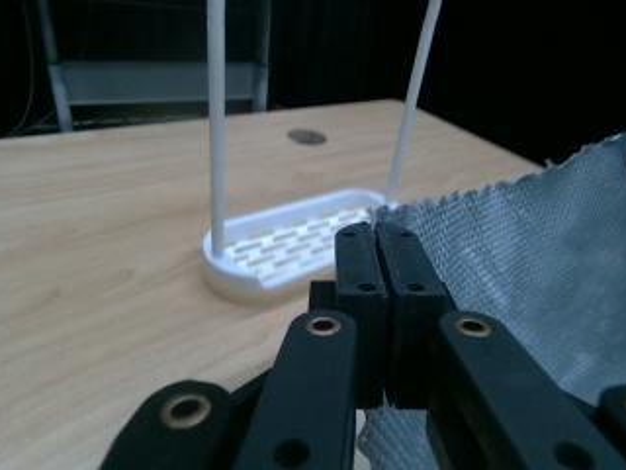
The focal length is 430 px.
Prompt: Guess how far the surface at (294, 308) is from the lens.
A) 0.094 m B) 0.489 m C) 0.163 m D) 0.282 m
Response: D

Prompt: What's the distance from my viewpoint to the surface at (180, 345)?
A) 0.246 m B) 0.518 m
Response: A

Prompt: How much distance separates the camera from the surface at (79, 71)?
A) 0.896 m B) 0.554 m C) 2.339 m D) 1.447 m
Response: D

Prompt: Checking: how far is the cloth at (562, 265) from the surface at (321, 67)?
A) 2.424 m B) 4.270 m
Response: A

